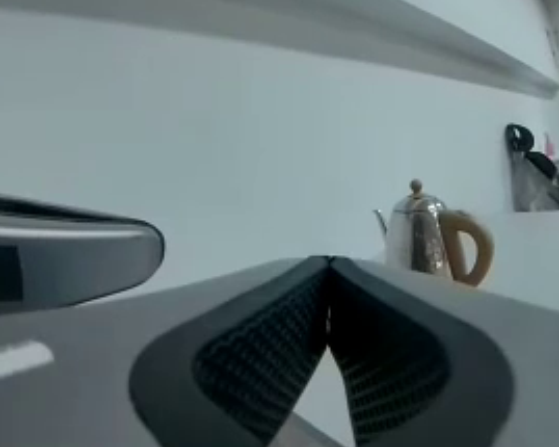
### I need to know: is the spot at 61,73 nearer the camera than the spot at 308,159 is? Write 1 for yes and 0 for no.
1

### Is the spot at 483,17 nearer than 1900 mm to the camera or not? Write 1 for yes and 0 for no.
1

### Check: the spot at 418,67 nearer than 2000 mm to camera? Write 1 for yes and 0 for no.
1

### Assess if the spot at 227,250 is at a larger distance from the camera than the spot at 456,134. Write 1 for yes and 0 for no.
0

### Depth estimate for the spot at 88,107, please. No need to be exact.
The estimated depth of the spot at 88,107 from the camera is 488 mm.

